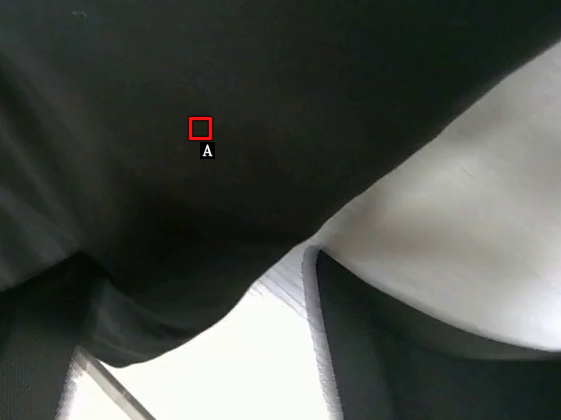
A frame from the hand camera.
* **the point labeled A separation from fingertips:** 4.4 cm
